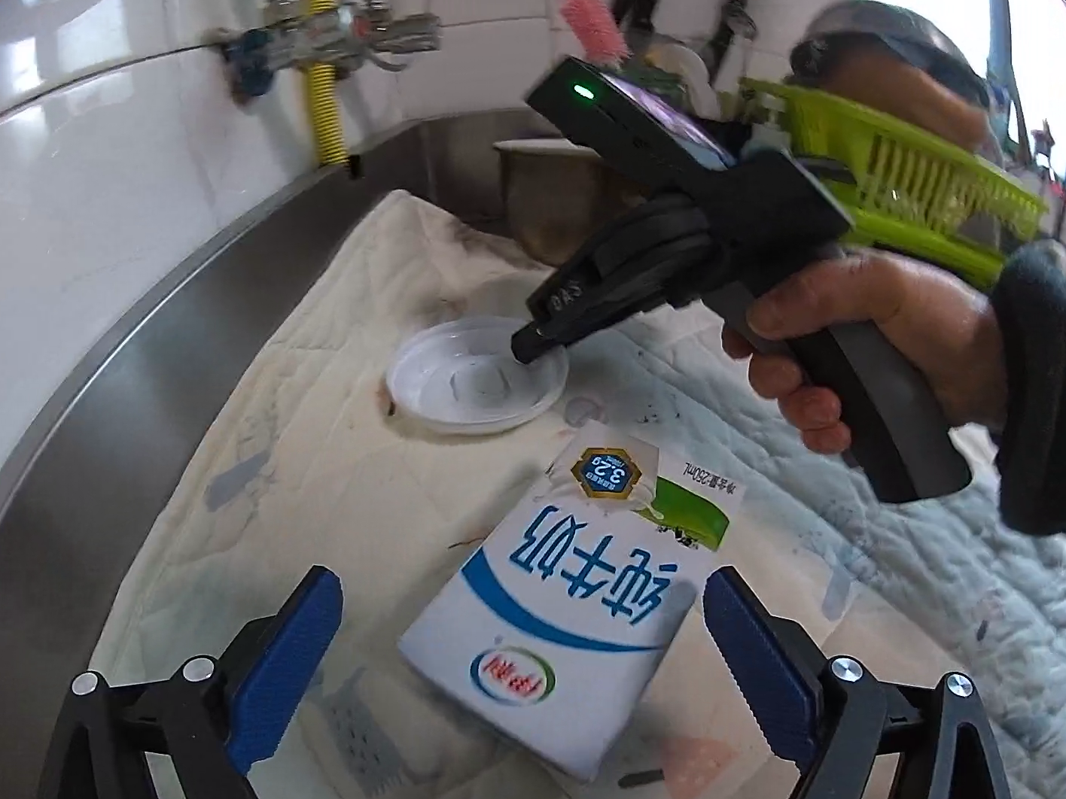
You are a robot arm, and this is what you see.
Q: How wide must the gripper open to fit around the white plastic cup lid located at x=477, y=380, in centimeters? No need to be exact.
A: Close to 10 centimeters.
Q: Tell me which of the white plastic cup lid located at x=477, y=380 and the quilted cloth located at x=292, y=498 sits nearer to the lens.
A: The quilted cloth is the nearer one.
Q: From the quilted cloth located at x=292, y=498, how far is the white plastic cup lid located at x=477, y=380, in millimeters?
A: Just about 114 millimeters.
